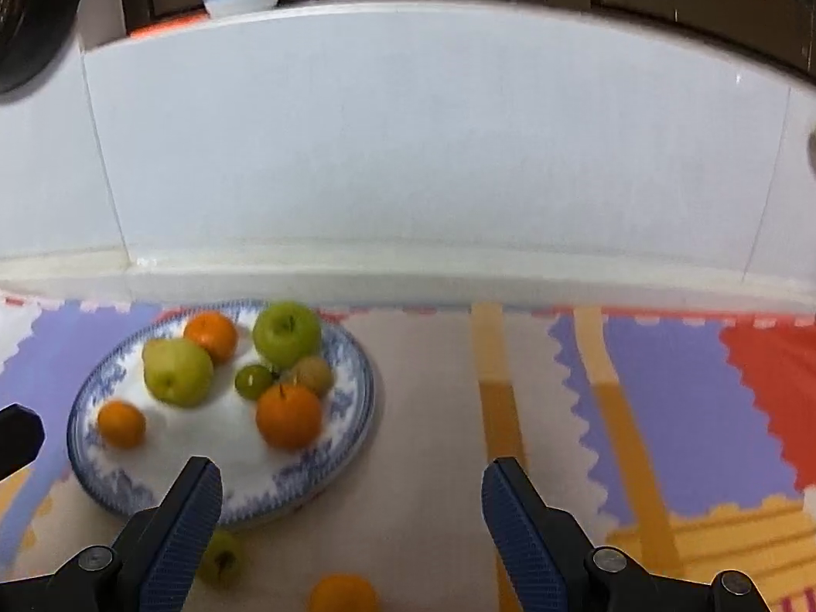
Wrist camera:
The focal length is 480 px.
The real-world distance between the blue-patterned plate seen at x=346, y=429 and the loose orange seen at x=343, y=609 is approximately twelve centimetres.
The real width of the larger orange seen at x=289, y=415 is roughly four centimetres.
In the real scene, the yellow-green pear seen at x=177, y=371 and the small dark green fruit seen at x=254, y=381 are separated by five centimetres, point to point.
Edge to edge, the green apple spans five centimetres.
